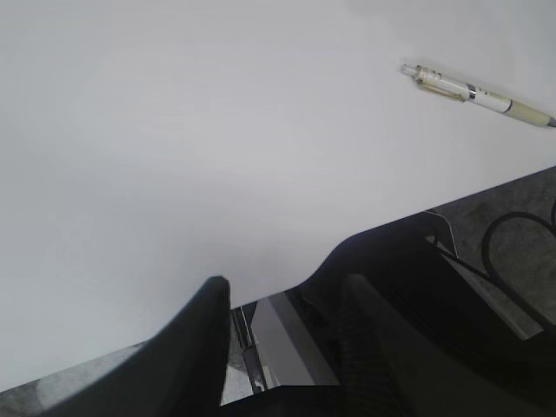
The vector from point <67, 220> to the lone pen @ <478, 95> has a length of 0.325 m.
Straight-line distance, point <128, 313> to point <511, 242>: 1.236 m.
From the look of it, the lone pen @ <478, 95> is 0.345 m from the camera.
The depth at point <128, 313> is 0.312 m.
Relative to the camera, point <512, 276> is deeper than point <188, 336> by 1.188 m.
The range from the camera to point <118, 399> is 0.065 m.
The estimated depth of point <131, 37> from the camera is 0.300 m.
Point <511, 242> lies at roughly 1.261 m from the camera.
